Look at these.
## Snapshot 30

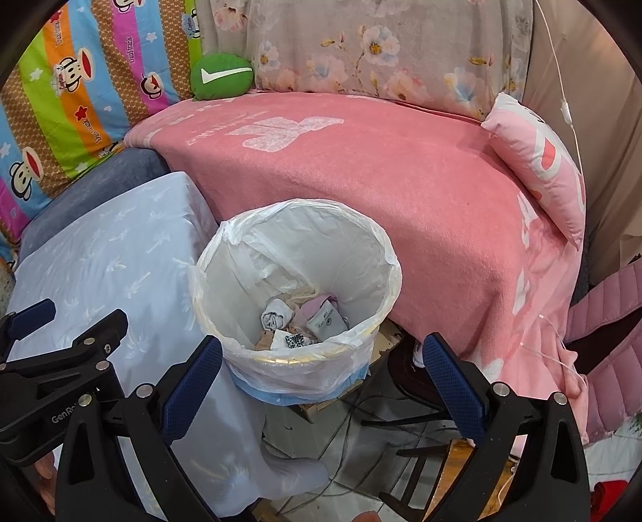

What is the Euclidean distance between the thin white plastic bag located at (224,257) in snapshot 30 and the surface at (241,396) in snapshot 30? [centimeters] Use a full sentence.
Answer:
Between the thin white plastic bag located at (224,257) in snapshot 30 and the surface at (241,396) in snapshot 30, the distance is 18.5cm.
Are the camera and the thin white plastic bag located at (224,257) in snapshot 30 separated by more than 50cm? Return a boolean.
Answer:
false
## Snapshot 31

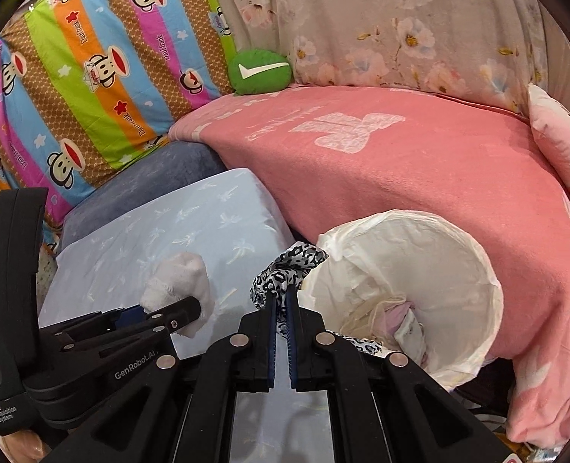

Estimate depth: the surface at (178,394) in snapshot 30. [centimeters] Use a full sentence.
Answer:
From the lens, the surface at (178,394) in snapshot 30 is about 6.8cm away.
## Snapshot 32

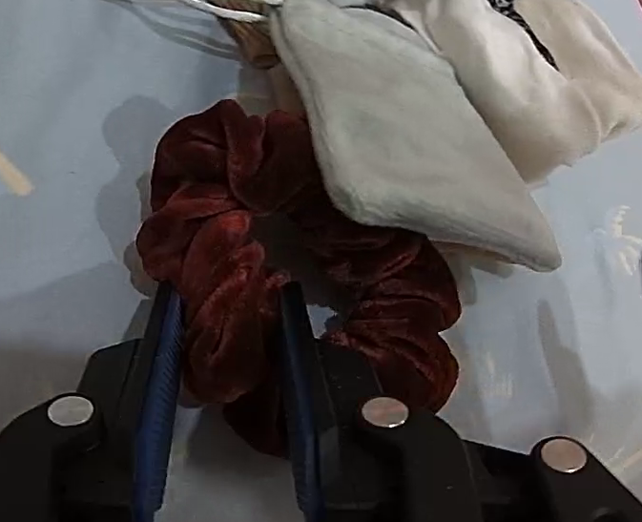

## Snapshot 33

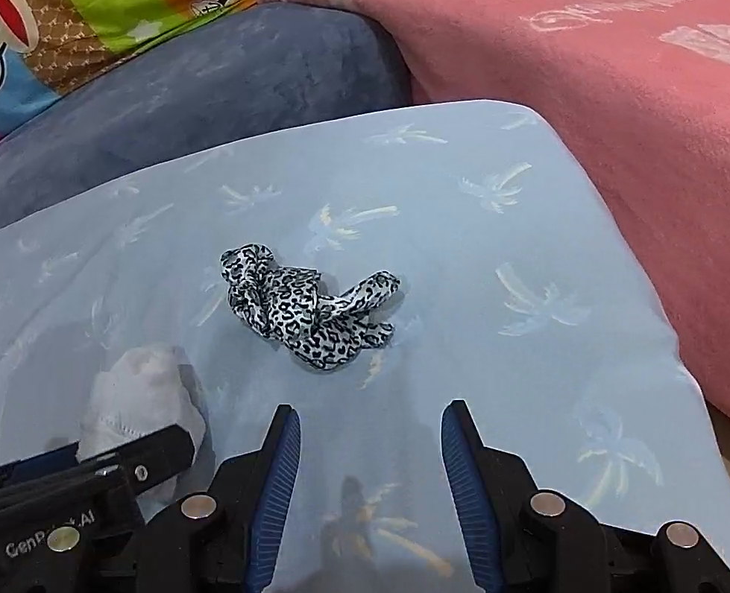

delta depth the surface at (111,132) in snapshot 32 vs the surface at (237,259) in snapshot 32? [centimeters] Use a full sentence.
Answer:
The depth of the surface at (111,132) in snapshot 32 exceeds that of the surface at (237,259) in snapshot 32 by 2.4cm.
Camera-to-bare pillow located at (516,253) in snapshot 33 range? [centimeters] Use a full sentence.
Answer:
The estimated depth of the bare pillow located at (516,253) in snapshot 33 from the camera is 23.0cm.
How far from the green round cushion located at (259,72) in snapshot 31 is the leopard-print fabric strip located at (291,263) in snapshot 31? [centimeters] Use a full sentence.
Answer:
Measured point to point, the leopard-print fabric strip located at (291,263) in snapshot 31 and the green round cushion located at (259,72) in snapshot 31 are 126.3cm apart.
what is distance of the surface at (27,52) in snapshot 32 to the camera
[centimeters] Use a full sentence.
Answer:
The image puts the surface at (27,52) in snapshot 32 at a depth of 13.7cm.
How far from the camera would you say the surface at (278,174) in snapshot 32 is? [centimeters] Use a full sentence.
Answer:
The distance from the camera to the surface at (278,174) in snapshot 32 is 12.6cm.
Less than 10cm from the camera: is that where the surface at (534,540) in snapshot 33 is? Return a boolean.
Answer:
true
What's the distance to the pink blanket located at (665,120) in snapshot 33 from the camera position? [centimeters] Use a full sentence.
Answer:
By my estimate, the pink blanket located at (665,120) in snapshot 33 is 25.8cm from the camera.
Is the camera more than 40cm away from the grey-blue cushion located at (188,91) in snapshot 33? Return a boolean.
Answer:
true
